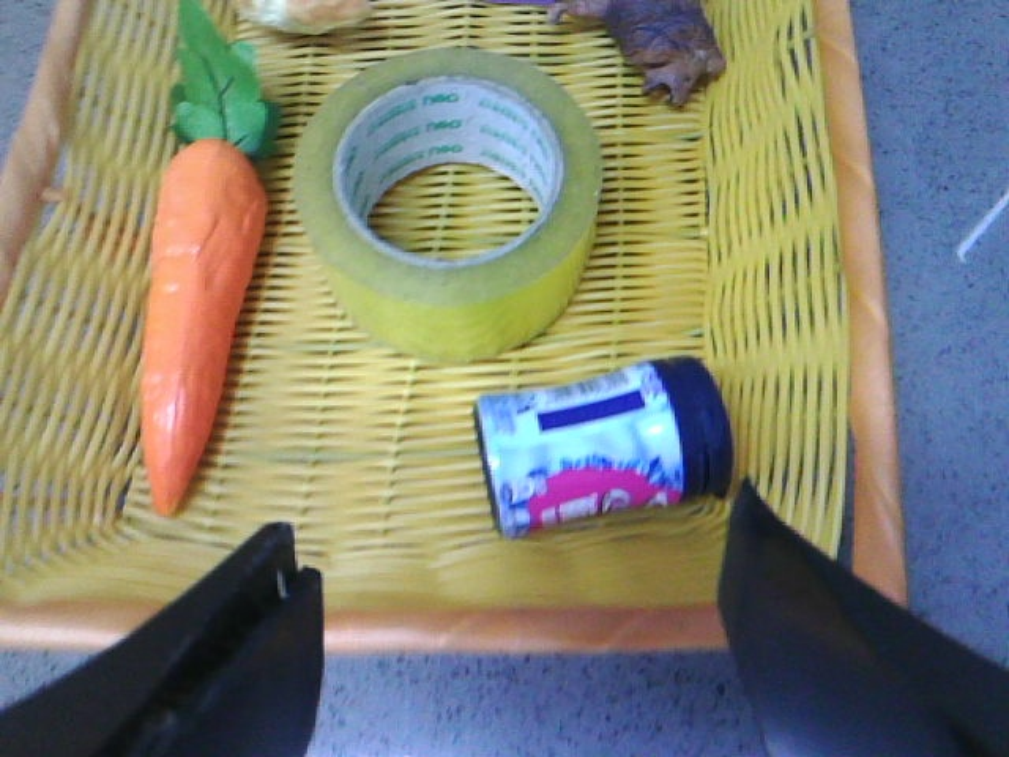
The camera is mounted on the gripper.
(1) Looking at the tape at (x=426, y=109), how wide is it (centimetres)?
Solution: approx. 10.7 centimetres
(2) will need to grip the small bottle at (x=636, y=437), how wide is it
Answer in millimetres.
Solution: approx. 43 millimetres
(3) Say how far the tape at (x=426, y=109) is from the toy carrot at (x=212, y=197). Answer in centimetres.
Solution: approx. 8.9 centimetres
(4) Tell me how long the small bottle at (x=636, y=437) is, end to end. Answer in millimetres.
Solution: approx. 78 millimetres
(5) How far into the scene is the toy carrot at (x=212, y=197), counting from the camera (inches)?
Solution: approx. 11.7 inches
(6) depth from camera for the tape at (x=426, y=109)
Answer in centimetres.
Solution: approx. 30.7 centimetres
